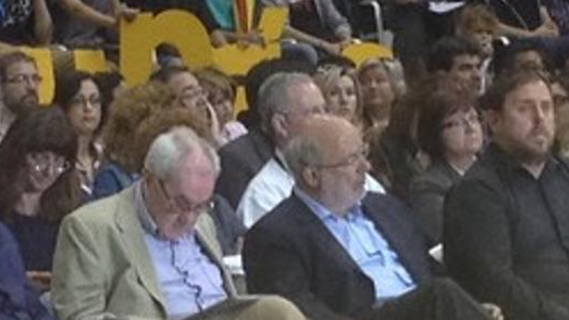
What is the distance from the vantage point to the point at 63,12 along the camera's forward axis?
13.8 meters

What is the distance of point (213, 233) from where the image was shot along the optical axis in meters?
7.95

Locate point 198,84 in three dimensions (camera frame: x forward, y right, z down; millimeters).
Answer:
(10294, -300, -264)

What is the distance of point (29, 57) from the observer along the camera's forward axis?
38.6 feet

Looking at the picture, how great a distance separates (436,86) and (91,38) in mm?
4491

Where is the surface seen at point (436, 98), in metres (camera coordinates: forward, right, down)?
(9.43, 0.49, -0.20)

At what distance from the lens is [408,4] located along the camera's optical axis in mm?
15805

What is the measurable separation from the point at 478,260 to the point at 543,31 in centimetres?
794

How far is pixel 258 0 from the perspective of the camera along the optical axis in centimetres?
1502

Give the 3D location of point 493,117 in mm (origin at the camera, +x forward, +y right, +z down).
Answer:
(8363, 595, -122)

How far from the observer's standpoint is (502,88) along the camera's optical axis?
828 cm

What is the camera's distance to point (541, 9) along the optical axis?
53.1ft

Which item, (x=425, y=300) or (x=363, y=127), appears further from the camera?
(x=363, y=127)

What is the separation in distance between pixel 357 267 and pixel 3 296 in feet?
3.69

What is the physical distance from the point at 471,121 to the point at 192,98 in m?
1.01

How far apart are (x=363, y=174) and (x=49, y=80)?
473 centimetres

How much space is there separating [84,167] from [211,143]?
139cm

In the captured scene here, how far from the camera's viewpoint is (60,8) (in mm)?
13840

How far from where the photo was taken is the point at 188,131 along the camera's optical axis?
772 cm

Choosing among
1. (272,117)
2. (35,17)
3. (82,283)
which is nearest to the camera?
(82,283)

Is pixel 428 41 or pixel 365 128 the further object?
pixel 428 41

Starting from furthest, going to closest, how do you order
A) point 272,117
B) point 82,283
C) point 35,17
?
point 35,17 → point 272,117 → point 82,283
